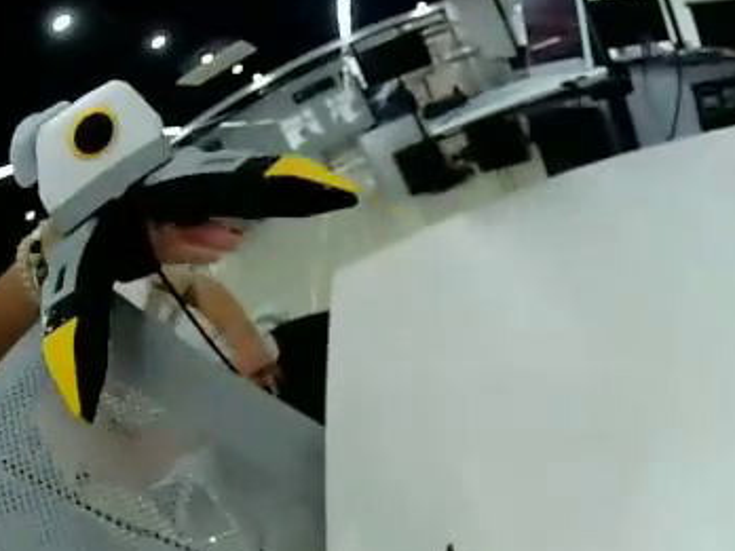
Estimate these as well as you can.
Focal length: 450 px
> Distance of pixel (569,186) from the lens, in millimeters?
About 475 mm from the camera.
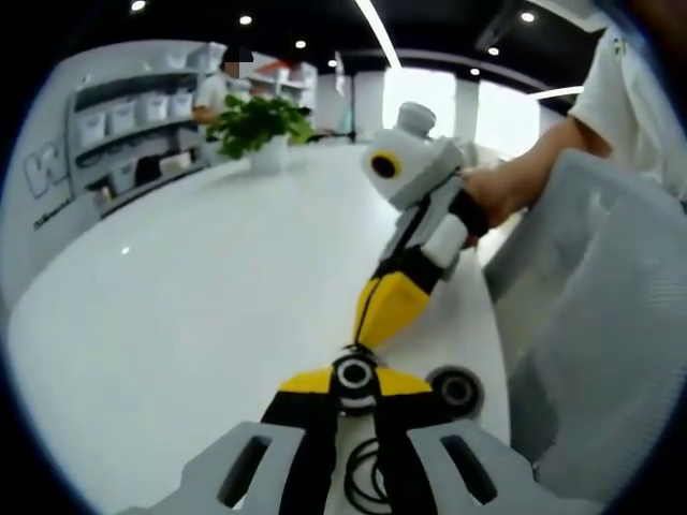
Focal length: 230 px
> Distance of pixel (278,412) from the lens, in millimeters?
About 67 mm from the camera.
